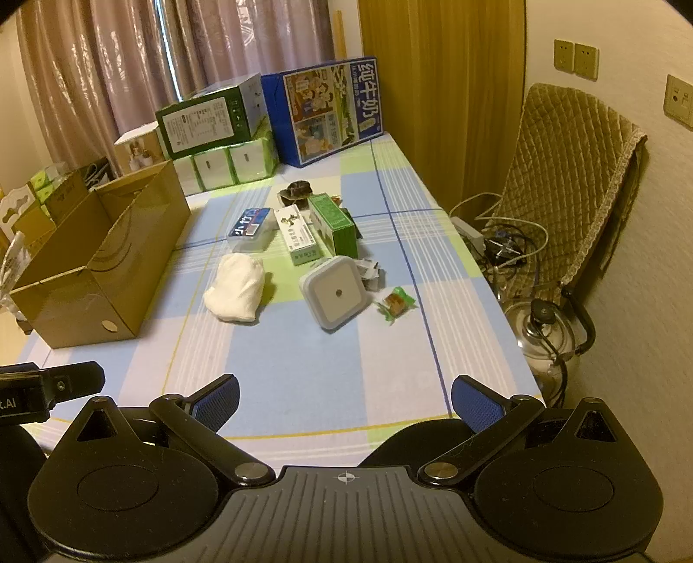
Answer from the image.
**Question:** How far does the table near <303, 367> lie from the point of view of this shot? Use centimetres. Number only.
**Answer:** 33.7

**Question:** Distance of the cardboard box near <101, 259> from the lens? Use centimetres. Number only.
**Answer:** 31.8

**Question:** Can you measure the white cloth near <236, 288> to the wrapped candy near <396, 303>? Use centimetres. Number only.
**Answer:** 19.5

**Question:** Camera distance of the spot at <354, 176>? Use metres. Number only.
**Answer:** 0.645

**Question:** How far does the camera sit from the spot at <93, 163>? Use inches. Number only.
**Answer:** 50.6

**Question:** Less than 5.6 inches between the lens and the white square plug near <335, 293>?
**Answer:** no

